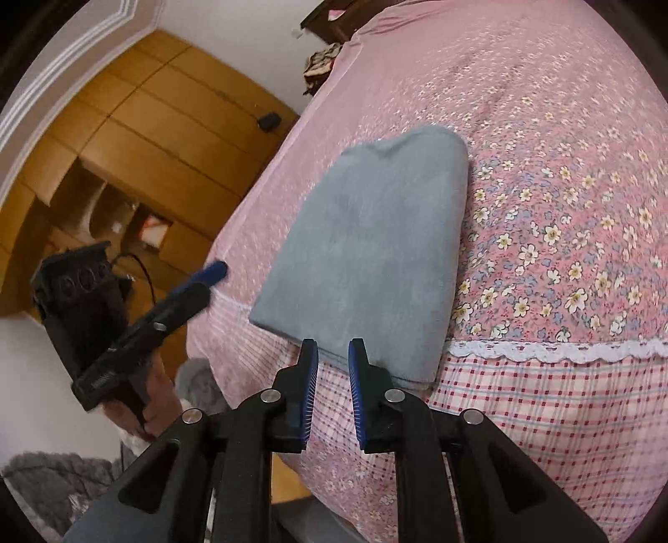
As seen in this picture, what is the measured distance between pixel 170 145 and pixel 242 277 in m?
2.030

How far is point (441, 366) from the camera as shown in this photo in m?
0.125

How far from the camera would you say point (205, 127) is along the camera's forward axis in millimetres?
1800

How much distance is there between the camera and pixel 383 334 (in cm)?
14.1

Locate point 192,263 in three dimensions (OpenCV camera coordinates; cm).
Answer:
(-124.1, -16.6, 201.5)

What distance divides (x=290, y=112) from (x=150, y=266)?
83.40 inches

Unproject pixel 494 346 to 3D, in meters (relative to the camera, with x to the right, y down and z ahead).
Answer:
(0.081, 0.032, 0.107)

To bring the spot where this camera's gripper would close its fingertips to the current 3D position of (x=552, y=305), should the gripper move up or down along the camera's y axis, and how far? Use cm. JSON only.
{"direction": "up", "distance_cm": 2.5}

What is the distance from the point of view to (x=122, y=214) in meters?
1.717

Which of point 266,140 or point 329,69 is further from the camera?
point 266,140

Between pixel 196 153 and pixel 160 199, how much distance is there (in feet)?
1.694

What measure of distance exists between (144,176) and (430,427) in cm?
234.3

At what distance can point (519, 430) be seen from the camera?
7.7 centimetres

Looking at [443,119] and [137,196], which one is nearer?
[443,119]

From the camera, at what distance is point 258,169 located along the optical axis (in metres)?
2.188

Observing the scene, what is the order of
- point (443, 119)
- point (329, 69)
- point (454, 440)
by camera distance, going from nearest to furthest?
1. point (454, 440)
2. point (443, 119)
3. point (329, 69)

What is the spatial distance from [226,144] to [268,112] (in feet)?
2.015

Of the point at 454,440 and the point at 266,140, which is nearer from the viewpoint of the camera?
the point at 454,440

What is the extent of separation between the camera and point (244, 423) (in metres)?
0.066

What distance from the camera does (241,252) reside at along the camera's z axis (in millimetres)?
566

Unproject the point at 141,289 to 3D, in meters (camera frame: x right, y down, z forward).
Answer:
(-1.766, 0.065, 1.877)

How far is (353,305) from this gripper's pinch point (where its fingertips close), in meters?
0.044

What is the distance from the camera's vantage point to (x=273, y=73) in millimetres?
1925

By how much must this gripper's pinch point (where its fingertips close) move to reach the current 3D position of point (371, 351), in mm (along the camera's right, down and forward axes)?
(21, 3, 12)

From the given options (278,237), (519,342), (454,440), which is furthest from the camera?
(278,237)

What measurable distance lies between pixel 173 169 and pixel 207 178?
1.084 ft

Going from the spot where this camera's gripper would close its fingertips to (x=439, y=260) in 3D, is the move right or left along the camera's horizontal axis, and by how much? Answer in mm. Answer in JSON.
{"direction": "right", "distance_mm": 58}
